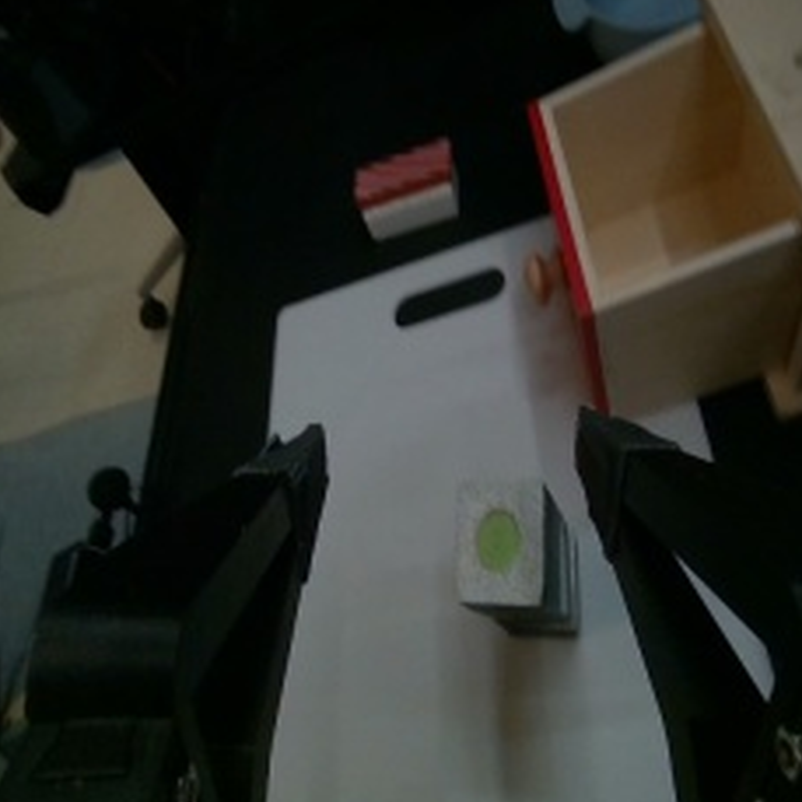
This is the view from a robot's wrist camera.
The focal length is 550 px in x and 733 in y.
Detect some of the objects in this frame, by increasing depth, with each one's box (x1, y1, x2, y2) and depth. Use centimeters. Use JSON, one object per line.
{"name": "gray block", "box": [455, 480, 578, 634], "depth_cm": 20.5}
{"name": "red and white block", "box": [354, 140, 459, 242], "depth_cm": 38.6}

